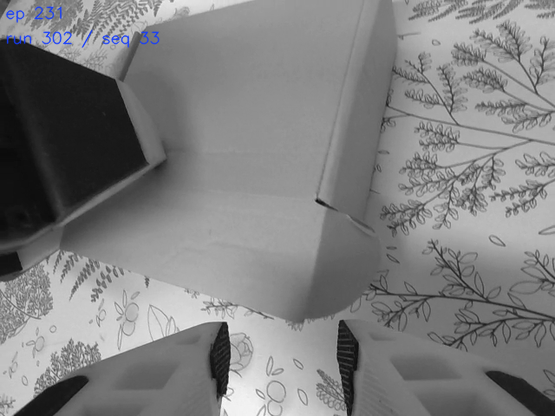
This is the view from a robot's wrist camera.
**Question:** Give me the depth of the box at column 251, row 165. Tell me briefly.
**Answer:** 5 in.

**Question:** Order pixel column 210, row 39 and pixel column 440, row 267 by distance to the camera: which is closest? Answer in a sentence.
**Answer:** The nearer one is pixel column 440, row 267.

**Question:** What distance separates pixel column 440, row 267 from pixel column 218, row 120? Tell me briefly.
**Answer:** 4 in

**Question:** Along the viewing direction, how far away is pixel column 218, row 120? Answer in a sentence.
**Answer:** It's roughly 6 in from the lens.

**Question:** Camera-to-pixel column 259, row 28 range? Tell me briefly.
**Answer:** 6 in from the camera.

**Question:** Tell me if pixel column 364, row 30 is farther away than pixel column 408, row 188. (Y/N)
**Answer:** N.

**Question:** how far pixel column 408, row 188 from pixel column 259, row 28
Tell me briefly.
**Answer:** Looks like 4 in.

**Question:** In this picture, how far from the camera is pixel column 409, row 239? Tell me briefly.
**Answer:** 5 in from the camera.

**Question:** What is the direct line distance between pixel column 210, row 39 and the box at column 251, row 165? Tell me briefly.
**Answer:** roughly 3 in

